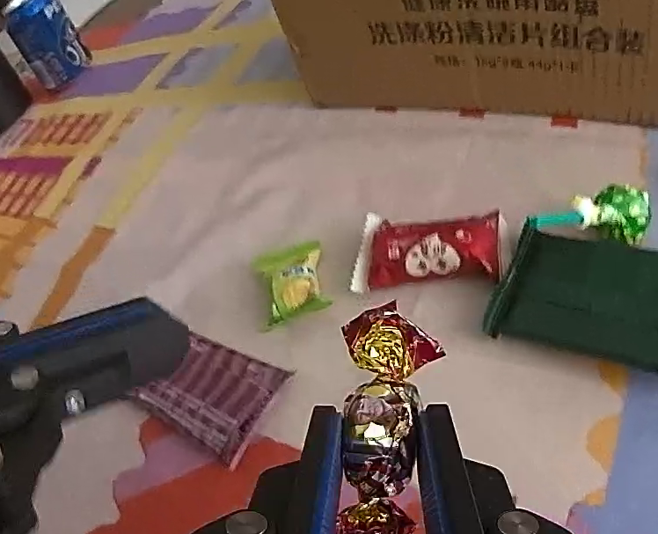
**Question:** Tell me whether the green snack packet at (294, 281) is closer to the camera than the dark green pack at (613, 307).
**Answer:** no

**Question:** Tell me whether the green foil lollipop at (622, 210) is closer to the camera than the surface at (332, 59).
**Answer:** yes

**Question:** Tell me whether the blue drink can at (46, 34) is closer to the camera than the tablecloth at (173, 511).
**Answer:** no

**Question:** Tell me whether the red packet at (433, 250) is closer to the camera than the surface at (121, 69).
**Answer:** yes

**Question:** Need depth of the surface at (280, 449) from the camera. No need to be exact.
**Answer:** ~20 cm

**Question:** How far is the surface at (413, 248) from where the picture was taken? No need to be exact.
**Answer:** ~21 cm

